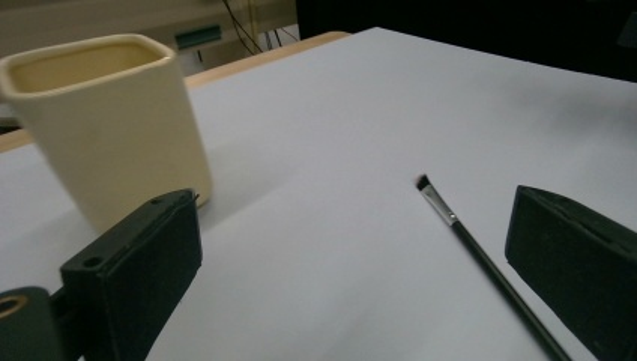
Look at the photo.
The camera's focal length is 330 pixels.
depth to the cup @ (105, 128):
17.0 cm
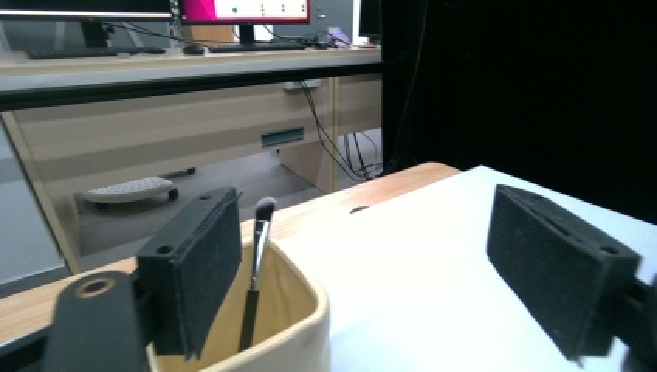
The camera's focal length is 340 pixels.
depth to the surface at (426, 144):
158.0 cm
